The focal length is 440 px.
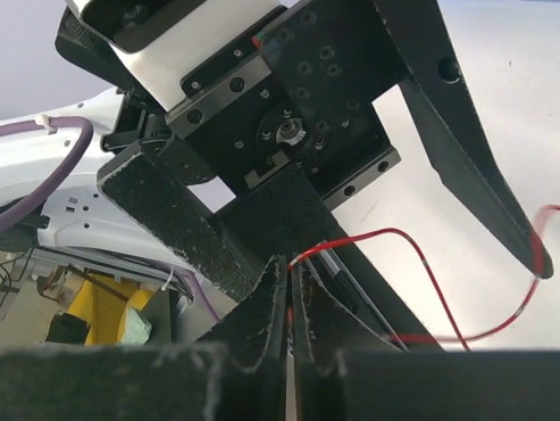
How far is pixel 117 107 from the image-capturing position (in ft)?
1.013

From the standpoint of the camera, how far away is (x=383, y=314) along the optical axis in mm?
496

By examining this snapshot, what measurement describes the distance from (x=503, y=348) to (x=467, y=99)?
0.294m

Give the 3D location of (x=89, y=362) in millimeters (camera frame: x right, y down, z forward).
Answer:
(-14, 11, 34)

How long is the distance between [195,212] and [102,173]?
35 mm

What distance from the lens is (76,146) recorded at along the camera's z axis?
30.0 cm

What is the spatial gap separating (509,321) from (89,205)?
410 mm

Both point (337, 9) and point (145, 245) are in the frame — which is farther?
point (145, 245)

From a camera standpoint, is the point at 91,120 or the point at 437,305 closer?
the point at 91,120

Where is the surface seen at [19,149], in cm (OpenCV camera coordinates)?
(-19.3, -4.5, 33.2)

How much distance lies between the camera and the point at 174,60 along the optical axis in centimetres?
16.4

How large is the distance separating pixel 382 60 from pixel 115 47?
0.329 ft

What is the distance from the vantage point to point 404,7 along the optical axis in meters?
0.146

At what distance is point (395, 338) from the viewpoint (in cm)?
47.0

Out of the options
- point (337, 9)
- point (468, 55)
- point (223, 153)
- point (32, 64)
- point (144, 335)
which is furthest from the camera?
point (144, 335)

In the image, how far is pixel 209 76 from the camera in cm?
16.7

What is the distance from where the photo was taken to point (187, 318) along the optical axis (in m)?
0.862

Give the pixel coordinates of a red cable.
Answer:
[357,237]
